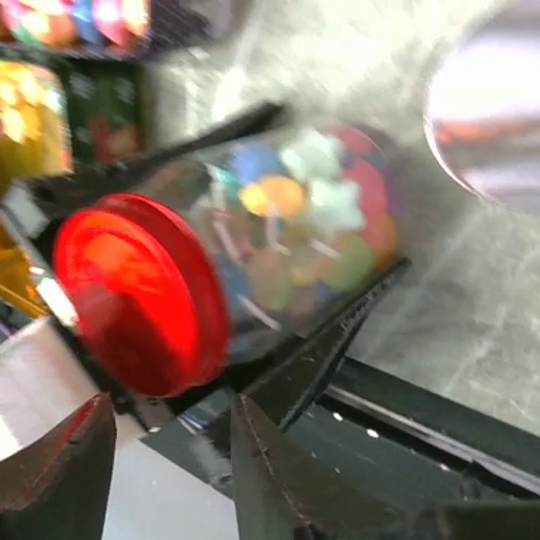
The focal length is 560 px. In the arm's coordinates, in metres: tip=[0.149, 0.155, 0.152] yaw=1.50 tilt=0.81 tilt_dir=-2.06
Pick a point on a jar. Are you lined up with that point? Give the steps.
Jar: pixel (190, 271)
Where the gripper would land, going straight down: (416, 247)
Error right in the image ≈ -0.012 m
Error up in the image ≈ 0.028 m, ignoring height (the point only appears below the landing spot because of the viewpoint)
Image right, in the arm's axes = (cos(yaw), sin(yaw)) = (cos(1.50), sin(1.50)) = (0.071, 0.997)
Image up, in the arm's axes = (-sin(yaw), cos(yaw)) = (-0.997, 0.071)
Move = error right * image right + error up * image up = -0.012 * (0.071, 0.997) + 0.028 * (-0.997, 0.071) = (-0.029, -0.010) m
Target = tip + move = (0.149, 0.155) + (-0.029, -0.010) = (0.120, 0.145) m
Distance to move = sqrt((-0.029)^2 + (-0.010)^2) = 0.031 m
Lined up (within 0.02 m)? 0.031 >= 0.02, so no
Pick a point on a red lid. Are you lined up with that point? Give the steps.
Red lid: pixel (133, 270)
Where the gripper would land, going straight down: (416, 247)
Error right in the image ≈ -0.031 m
Error up in the image ≈ 0.025 m, ignoring height (the point only appears below the landing spot because of the viewpoint)
Image right, in the arm's axes = (cos(yaw), sin(yaw)) = (cos(1.50), sin(1.50)) = (0.071, 0.997)
Image up, in the arm's axes = (-sin(yaw), cos(yaw)) = (-0.997, 0.071)
Move = error right * image right + error up * image up = -0.031 * (0.071, 0.997) + 0.025 * (-0.997, 0.071) = (-0.027, -0.029) m
Target = tip + move = (0.149, 0.155) + (-0.027, -0.029) = (0.122, 0.126) m
Distance to move = sqrt((-0.027)^2 + (-0.029)^2) = 0.040 m
Lined up (within 0.02 m)? 0.040 >= 0.02, so no
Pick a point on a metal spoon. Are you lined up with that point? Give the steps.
Metal spoon: pixel (532, 99)
Where the gripper would land, going straight down: (416, 247)
Error right in the image ≈ 0.043 m
Error up in the image ≈ 0.071 m
Image right, in the arm's axes = (cos(yaw), sin(yaw)) = (cos(1.50), sin(1.50)) = (0.071, 0.997)
Image up, in the arm's axes = (-sin(yaw), cos(yaw)) = (-0.997, 0.071)
Move = error right * image right + error up * image up = 0.043 * (0.071, 0.997) + 0.071 * (-0.997, 0.071) = (-0.068, 0.048) m
Target = tip + move = (0.149, 0.155) + (-0.068, 0.048) = (0.081, 0.203) m
Distance to move = sqrt((-0.068)^2 + 0.048^2) = 0.083 m
Lined up (within 0.02 m)? 0.083 >= 0.02, so no
